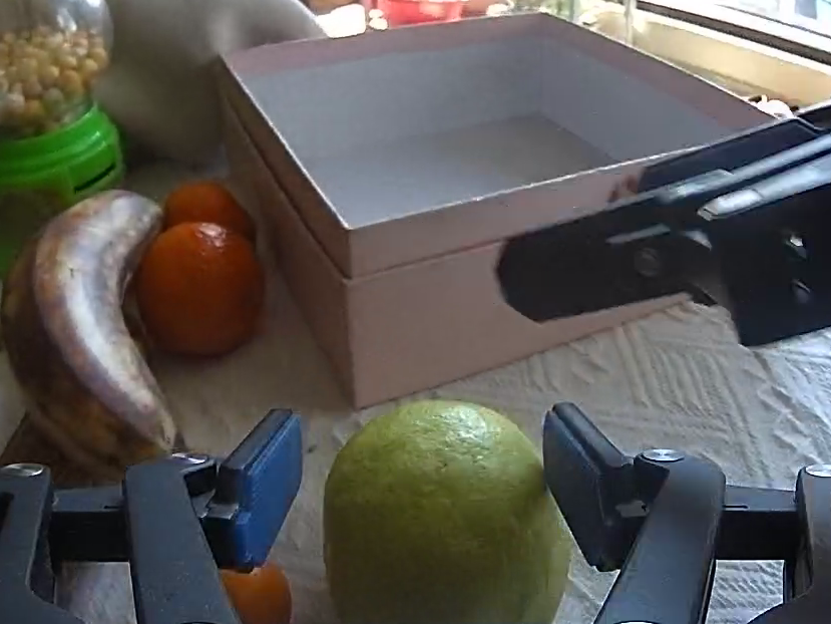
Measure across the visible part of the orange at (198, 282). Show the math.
True span ≈ 4.6 cm
Opposite edges: (198, 222), (198, 355)
Apparent span = 355 - 222 = 133 px
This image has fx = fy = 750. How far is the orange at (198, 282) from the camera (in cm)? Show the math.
Distance from the camera = focal length * true span / apparent span = 750 * 4.6 / 133 = 25.9 cm
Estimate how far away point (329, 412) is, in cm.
23.9
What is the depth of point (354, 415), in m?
0.237
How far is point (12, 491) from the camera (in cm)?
8.3
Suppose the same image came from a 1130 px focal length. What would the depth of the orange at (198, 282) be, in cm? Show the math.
Distance from the camera = focal length * true span / apparent span = 1130 * 4.6 / 133 = 39.1 cm
